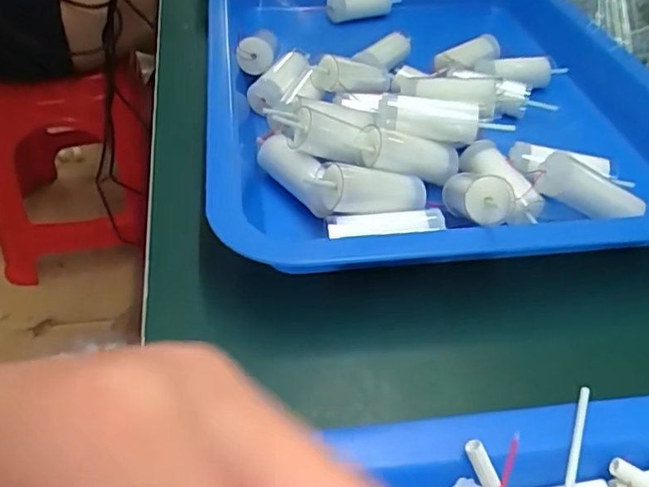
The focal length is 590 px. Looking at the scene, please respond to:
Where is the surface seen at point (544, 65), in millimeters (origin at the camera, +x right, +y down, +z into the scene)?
(145, -117, 379)

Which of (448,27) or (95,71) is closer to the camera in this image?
(448,27)

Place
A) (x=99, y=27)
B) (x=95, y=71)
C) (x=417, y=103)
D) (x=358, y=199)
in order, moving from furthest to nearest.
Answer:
(x=95, y=71) > (x=99, y=27) > (x=417, y=103) > (x=358, y=199)

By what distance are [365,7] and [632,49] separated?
0.634ft

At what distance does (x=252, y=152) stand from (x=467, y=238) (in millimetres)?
125

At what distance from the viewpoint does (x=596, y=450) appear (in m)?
0.17

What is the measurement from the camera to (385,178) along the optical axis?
263 mm

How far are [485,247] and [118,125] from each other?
36.23 inches

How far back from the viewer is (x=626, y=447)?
0.567 feet

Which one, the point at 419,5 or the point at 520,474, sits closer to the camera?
the point at 520,474

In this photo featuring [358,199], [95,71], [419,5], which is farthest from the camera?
[95,71]

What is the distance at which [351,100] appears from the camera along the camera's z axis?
0.32 m

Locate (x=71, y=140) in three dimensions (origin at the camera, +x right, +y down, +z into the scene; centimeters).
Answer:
(-61.3, -25.2, 146.1)

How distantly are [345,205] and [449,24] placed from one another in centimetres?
33.7

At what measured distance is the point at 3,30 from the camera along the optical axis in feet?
2.65

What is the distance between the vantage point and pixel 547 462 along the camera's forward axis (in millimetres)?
172

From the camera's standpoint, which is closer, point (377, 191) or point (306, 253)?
point (306, 253)

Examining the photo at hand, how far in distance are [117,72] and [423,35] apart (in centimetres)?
62.5

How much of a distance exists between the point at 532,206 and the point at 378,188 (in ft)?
0.24

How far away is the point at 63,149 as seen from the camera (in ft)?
4.92

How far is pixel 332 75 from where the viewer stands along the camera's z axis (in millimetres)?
324

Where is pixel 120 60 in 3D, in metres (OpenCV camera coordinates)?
(-0.327, -0.295, 0.955)

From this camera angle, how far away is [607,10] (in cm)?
41.7
